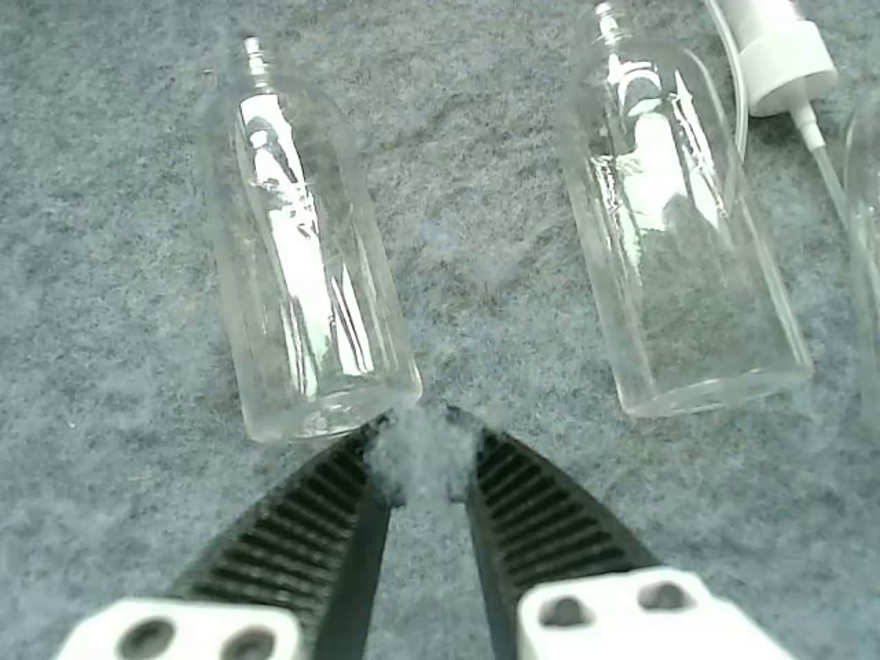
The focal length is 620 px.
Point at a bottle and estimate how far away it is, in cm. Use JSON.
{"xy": [701, 330], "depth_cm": 14.3}
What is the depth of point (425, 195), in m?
0.18
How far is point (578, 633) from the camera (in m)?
0.07
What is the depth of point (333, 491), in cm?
10.8
